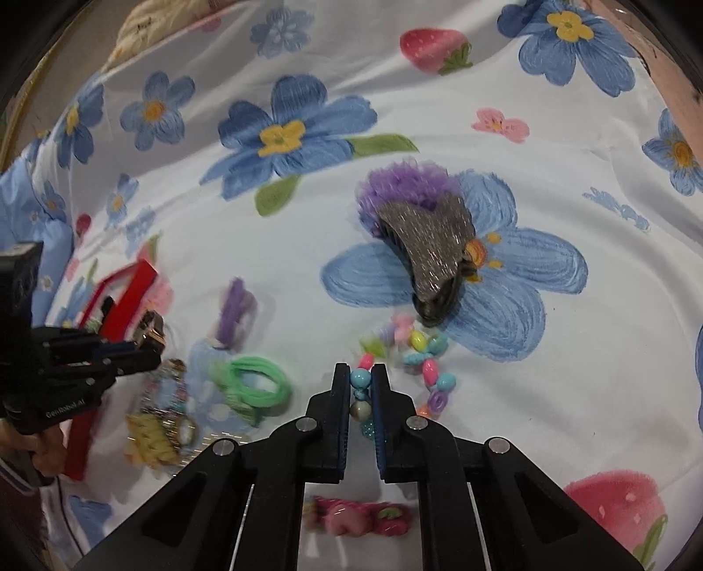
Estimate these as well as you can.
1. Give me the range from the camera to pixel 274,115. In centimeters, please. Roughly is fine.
35 cm
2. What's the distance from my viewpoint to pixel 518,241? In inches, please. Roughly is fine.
6 in
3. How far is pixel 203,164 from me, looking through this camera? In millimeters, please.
371 mm
